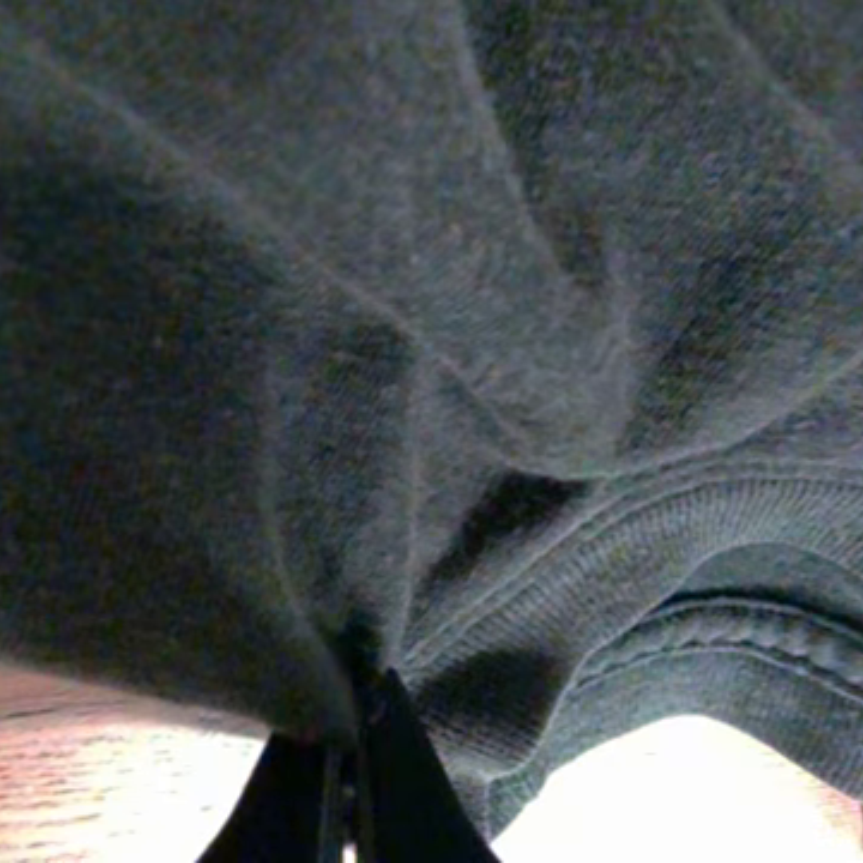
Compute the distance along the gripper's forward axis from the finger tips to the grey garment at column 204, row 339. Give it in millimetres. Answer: 6
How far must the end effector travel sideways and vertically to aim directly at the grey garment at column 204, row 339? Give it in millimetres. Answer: left: 15, then up: 46
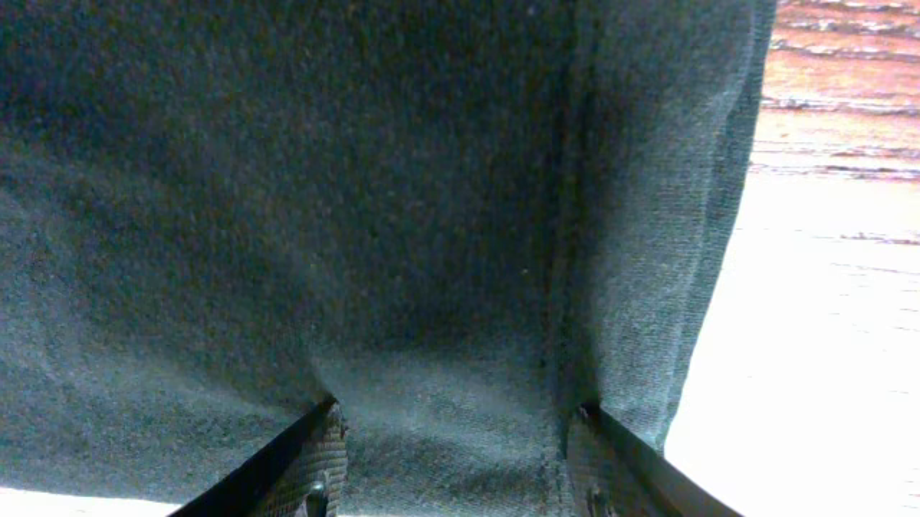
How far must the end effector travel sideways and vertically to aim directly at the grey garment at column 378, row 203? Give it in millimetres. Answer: left: 12, then up: 48
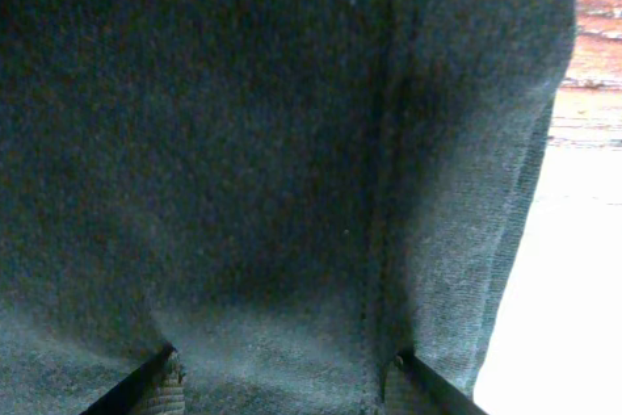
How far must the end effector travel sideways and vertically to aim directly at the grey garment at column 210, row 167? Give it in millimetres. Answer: left: 14, then up: 46
